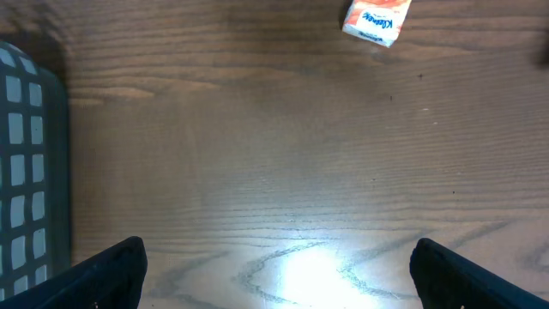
Sideways adjustment for the snack bag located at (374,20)?
(A) right by 94 millimetres
(B) left by 94 millimetres
Answer:
A
What advance is still needed to bring the fingertips level with the snack bag?
(A) 226 millimetres
(B) 508 millimetres
(C) 762 millimetres
(D) 338 millimetres
Answer:
A
